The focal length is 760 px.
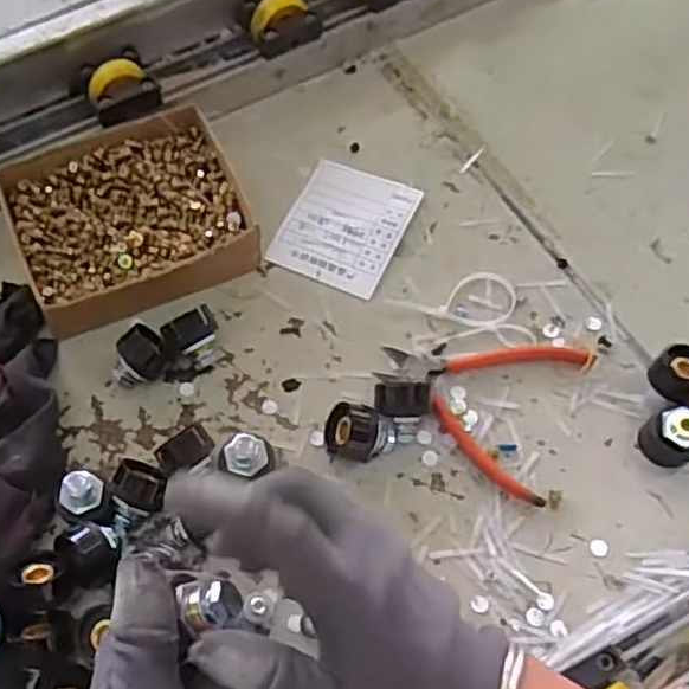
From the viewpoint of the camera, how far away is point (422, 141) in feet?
2.21

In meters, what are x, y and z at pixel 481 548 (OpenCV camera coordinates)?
(0.088, 0.134, 0.496)

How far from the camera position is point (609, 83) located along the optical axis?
72.4cm

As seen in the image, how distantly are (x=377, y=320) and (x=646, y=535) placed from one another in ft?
0.77

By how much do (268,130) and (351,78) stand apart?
0.303 ft

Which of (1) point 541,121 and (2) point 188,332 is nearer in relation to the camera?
(2) point 188,332

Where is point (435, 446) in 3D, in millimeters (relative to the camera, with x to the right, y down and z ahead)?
(61, 73, 534)

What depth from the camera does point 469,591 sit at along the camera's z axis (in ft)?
1.58

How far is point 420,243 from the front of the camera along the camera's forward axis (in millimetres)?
621

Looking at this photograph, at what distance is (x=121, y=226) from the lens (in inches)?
22.88

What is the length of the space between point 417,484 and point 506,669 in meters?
0.23

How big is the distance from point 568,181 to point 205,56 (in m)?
0.31

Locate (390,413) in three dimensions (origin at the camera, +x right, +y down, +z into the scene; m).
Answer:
(0.029, 0.049, 0.519)

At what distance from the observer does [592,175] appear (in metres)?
0.67

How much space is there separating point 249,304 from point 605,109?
349 mm

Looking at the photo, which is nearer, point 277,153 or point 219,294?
point 219,294

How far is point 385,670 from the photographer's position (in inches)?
10.72

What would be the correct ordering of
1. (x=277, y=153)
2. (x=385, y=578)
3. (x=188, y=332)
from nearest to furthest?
(x=385, y=578) < (x=188, y=332) < (x=277, y=153)

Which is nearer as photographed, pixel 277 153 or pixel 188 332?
pixel 188 332

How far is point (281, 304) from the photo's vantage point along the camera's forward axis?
585 mm

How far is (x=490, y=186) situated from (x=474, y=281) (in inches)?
3.70

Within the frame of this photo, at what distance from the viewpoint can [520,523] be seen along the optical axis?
50.9 centimetres

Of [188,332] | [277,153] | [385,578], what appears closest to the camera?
[385,578]
